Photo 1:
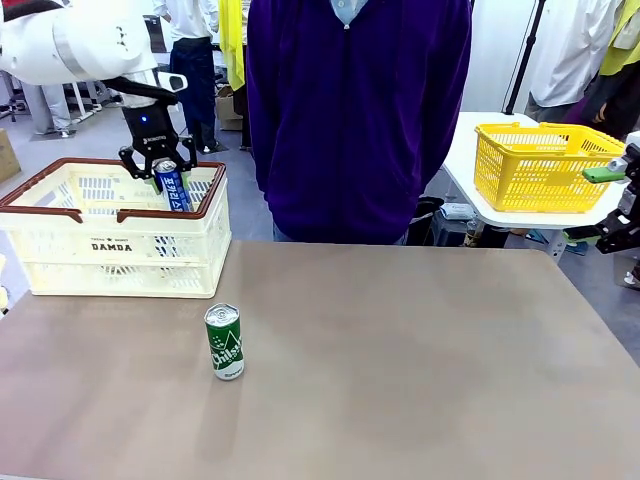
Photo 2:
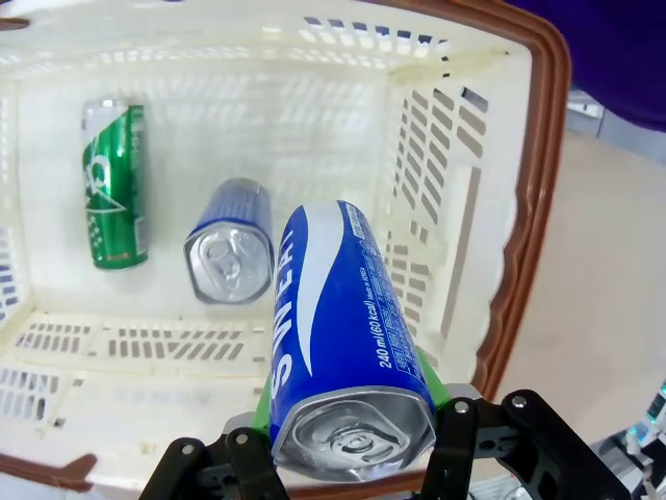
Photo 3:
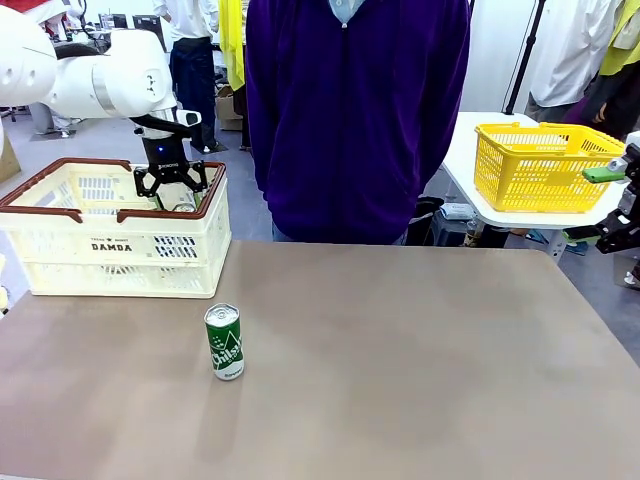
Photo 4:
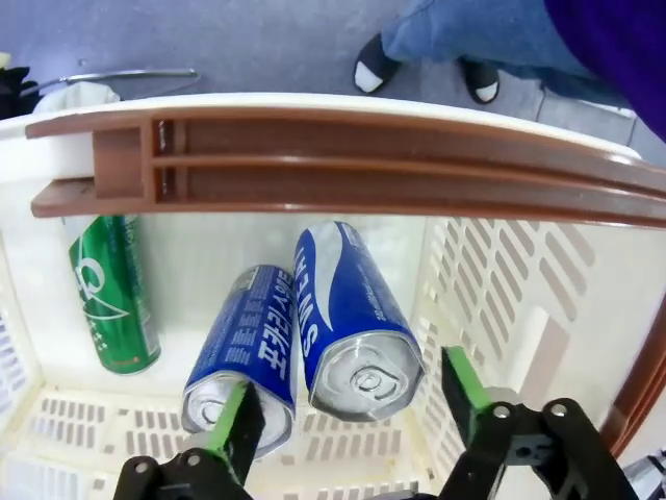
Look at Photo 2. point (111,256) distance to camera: 0.262 m
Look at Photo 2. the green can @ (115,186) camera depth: 0.245 m
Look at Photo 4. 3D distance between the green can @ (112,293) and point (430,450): 0.259 m
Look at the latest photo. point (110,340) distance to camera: 0.219 m
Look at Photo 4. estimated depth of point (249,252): 0.254 m
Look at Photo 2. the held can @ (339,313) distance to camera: 0.122 m
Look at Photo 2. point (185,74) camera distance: 0.260 m
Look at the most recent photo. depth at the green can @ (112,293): 0.209 m
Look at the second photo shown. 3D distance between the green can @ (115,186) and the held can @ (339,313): 0.214 m
